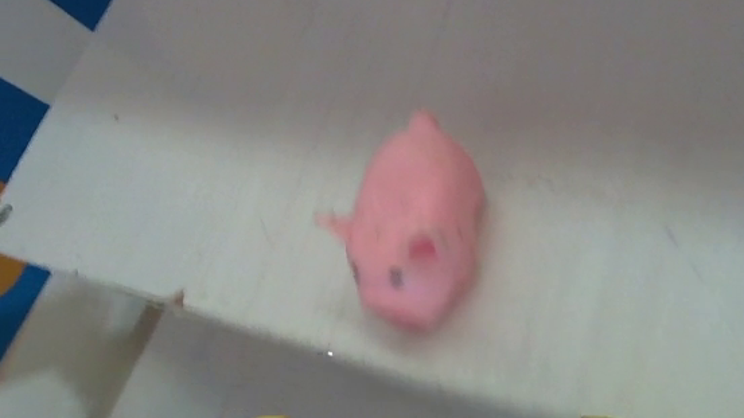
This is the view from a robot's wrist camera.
Question: To grasp the pink pig, what opening width is needed? Reply in plain English.
Answer: The pink pig measures 4.2cm across.

Question: Please tell me the depth of the pink pig as seen from the camera. Reply in plain English.
Answer: The range from the camera to the pink pig is 11.3cm.

